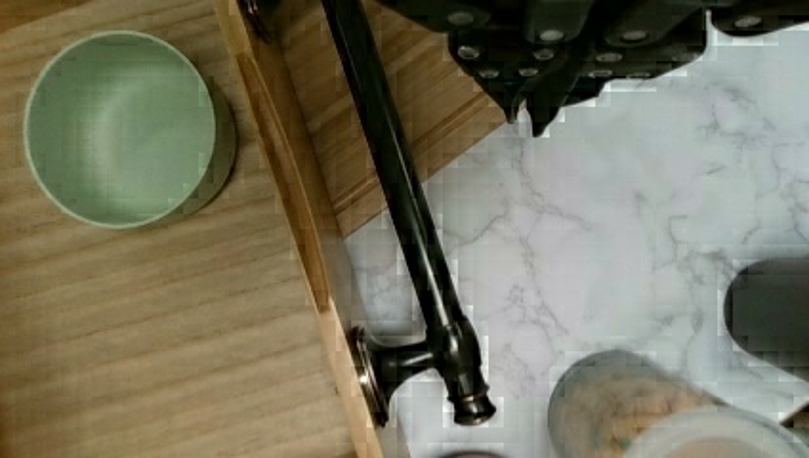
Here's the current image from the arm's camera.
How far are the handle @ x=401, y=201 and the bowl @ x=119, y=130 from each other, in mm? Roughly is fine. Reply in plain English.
The straight-line distance between the handle and the bowl is 200 mm.

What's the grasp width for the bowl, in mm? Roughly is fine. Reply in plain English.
A grasp on the bowl requires a jaw opening of about 117 mm.

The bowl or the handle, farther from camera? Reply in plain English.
Between the bowl and the handle, the object deeper in the scene is the bowl.

